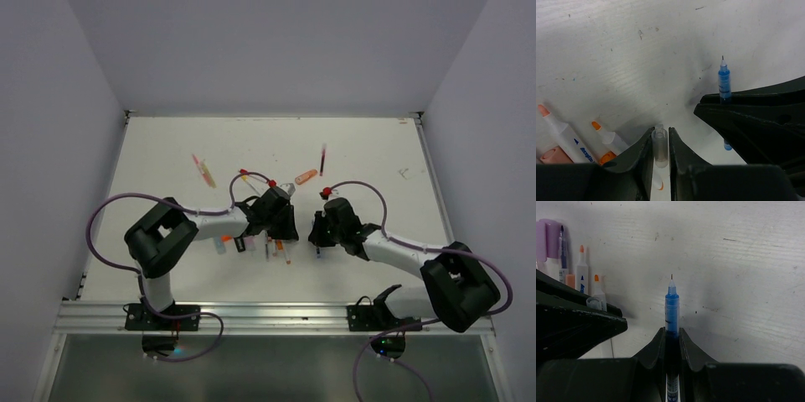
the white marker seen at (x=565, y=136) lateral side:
Left.
